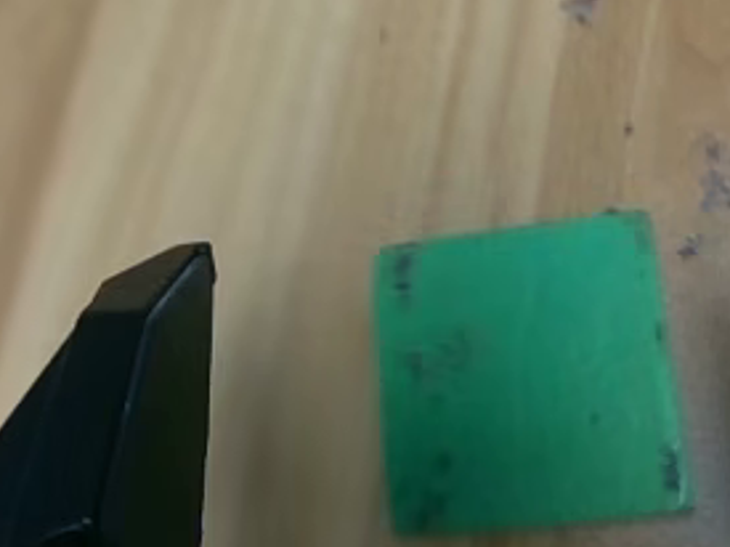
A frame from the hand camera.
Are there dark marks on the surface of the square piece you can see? Yes, several dark smudges.
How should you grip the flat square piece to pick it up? Gently, by two opposite edges.
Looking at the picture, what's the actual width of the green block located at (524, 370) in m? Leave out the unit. 0.039
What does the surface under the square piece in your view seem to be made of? It seems to be made of light-coloured wood with a visible grain.
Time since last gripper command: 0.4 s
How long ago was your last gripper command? 0.4 s ago
